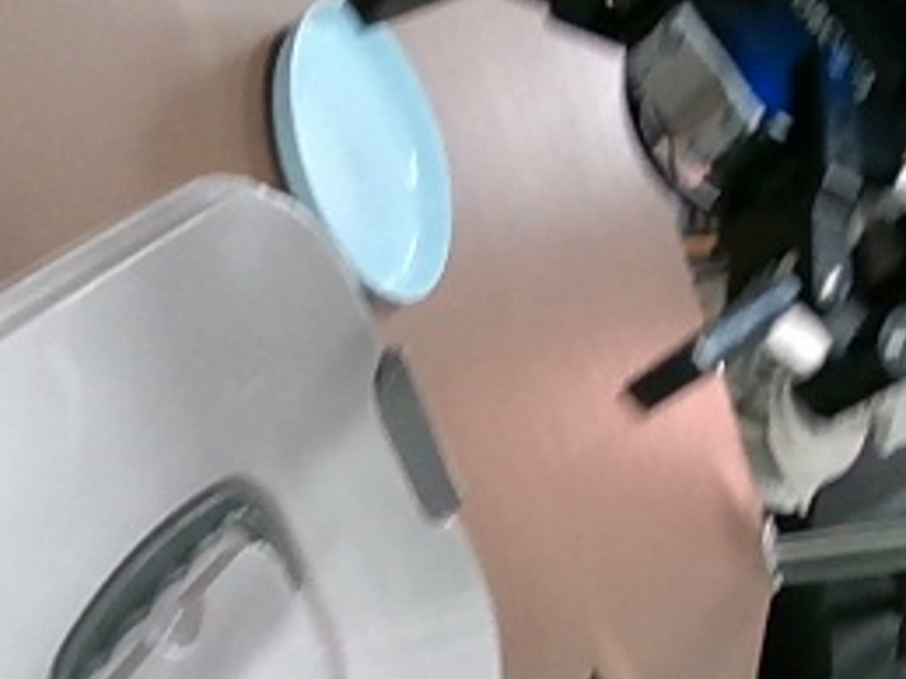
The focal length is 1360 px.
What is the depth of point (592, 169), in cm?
126.5
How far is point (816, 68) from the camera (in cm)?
32.7
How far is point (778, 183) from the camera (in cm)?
34.0
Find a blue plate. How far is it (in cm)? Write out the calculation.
Pixel: (351, 120)
Opposite edges: (313, 10), (409, 299)
Size in the image = √((409 − 313)² + (299 − 10)²) = 305 px
Physical size ≈ 18.3 cm
Distance = focal length × physical size ÷ size in the image = 1360 × 18.3 ÷ 305 = 81.6 cm
